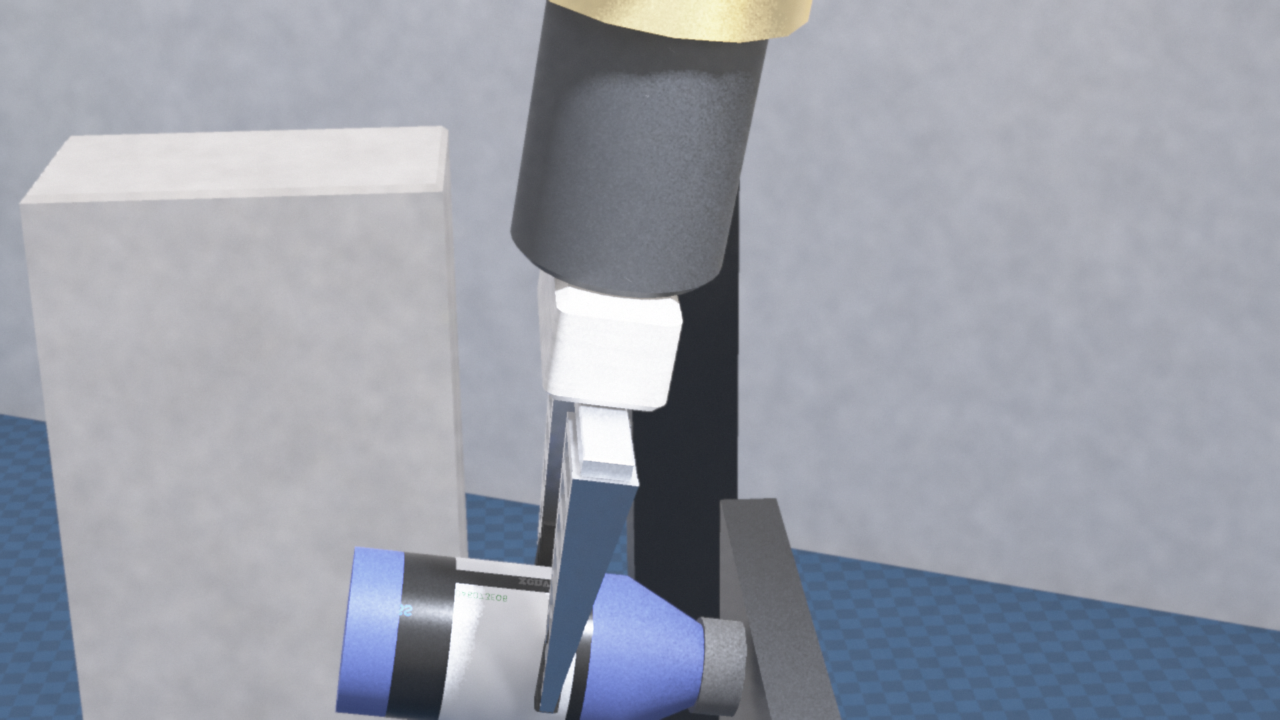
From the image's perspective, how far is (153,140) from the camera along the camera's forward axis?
133.4cm

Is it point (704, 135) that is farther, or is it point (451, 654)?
point (451, 654)

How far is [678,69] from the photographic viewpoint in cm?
53.2

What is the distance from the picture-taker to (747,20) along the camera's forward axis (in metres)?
0.522

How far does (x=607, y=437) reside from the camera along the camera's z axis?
556 millimetres

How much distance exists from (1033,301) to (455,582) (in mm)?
1951

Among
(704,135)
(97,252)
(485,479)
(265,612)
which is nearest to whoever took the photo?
(704,135)

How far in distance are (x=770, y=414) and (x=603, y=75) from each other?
216.9 centimetres

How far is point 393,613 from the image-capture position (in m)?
0.618

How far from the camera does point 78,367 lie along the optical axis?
4.127ft

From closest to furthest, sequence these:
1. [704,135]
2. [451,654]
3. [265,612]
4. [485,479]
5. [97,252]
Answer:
1. [704,135]
2. [451,654]
3. [97,252]
4. [265,612]
5. [485,479]

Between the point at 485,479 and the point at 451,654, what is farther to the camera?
the point at 485,479

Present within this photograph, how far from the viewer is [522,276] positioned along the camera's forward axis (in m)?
2.766

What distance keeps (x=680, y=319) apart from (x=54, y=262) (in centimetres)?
76.2

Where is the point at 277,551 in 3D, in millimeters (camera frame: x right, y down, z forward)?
(-229, 121, 1310)

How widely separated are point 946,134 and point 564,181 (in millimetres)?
1971

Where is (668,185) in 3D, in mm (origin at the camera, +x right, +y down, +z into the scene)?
(8, -46, 547)

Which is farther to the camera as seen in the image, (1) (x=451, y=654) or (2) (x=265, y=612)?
(2) (x=265, y=612)

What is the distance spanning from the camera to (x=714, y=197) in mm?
558

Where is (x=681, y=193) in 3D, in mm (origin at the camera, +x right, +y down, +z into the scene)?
(11, -44, 550)

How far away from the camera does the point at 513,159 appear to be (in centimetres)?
271.1

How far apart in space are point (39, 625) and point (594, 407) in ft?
7.064

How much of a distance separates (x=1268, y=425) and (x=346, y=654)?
200.4 cm
